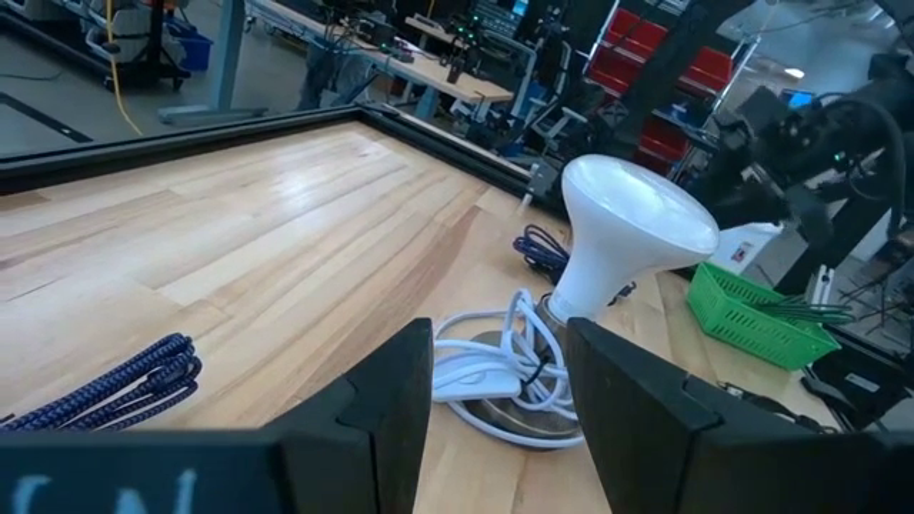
How far ahead of your fingertips is the lamp near (627, 234), counting only the way the gripper faces?
The lamp near (627, 234) is 13.0 centimeters ahead.
L/R offset to the lamp near (627, 234) from the tips?
7.4 centimeters right.
